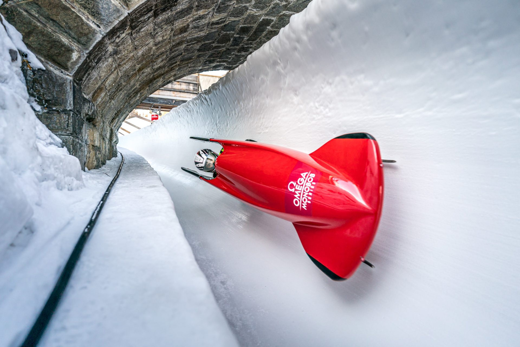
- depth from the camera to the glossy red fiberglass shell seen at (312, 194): 77.4 inches.
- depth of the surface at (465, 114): 69.1 inches.
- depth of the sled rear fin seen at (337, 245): 73.7 inches.
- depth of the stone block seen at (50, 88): 106.4 inches.
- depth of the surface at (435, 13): 72.9 inches.
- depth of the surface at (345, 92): 97.5 inches.
